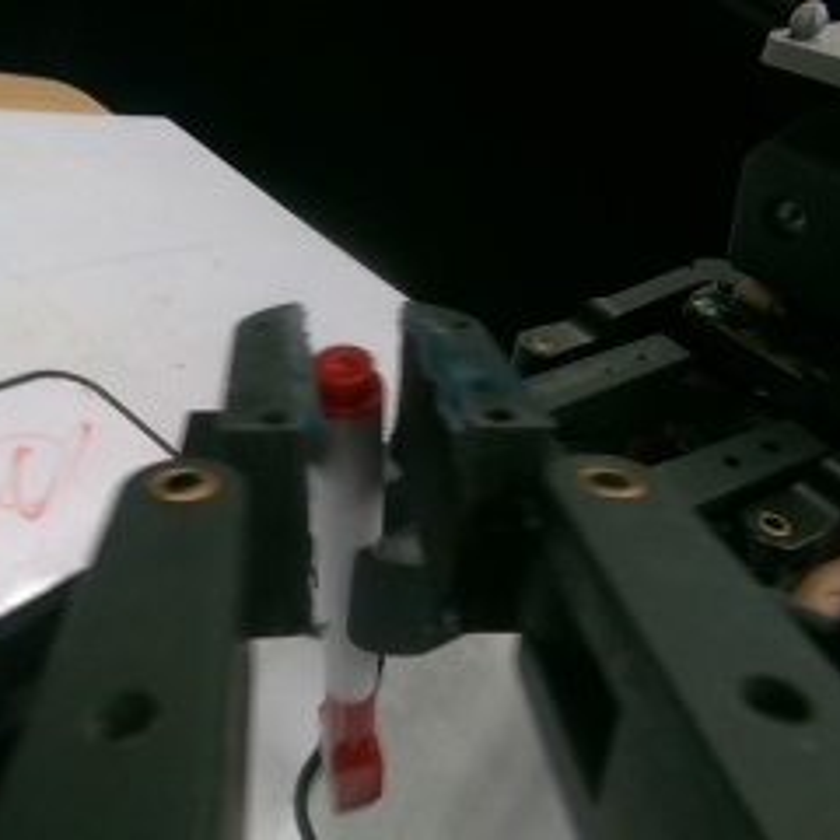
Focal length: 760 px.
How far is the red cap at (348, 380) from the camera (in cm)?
10.3
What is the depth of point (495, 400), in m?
0.08
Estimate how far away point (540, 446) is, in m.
0.08
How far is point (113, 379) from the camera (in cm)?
30.4
